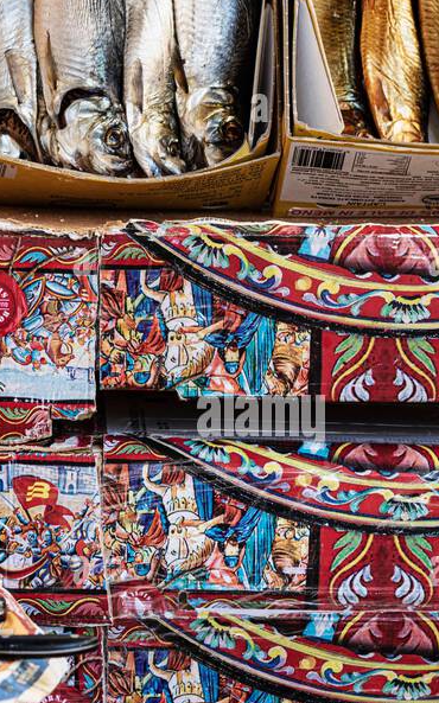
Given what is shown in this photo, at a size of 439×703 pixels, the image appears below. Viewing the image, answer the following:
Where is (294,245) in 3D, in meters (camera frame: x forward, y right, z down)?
(2.05, 0.10, -0.14)

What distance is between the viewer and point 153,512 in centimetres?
207

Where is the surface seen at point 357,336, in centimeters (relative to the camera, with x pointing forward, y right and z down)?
(205, 18, -2)

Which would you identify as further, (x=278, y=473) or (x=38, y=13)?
(x=38, y=13)

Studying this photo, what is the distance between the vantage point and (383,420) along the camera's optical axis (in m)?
2.45

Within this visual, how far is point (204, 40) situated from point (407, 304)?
0.60 meters

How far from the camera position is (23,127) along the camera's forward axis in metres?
2.35

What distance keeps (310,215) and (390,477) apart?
482mm

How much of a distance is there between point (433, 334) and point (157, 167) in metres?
0.53

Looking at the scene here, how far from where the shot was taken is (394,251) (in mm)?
2060

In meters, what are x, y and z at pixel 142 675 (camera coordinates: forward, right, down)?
(2.06, -0.10, 0.44)

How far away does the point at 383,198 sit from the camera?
2.33 m

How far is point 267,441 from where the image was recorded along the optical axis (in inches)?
81.5

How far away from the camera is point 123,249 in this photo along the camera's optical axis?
2054 millimetres

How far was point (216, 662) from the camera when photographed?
81.2 inches

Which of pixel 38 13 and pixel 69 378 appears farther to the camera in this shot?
pixel 38 13

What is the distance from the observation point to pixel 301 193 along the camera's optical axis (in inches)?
91.7

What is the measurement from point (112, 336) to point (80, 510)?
0.78 ft

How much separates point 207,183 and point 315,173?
0.53 ft

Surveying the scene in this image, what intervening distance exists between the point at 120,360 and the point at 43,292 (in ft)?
0.45
